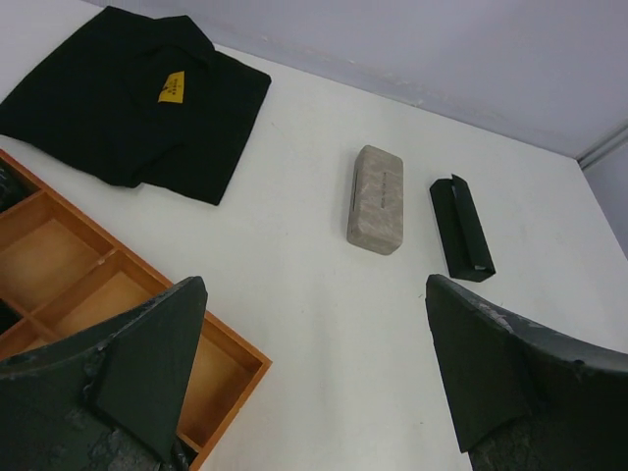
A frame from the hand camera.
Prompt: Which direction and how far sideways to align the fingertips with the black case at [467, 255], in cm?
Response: 20.5 cm right.

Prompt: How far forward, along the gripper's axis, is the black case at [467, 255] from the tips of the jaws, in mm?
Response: Close to 226 mm.

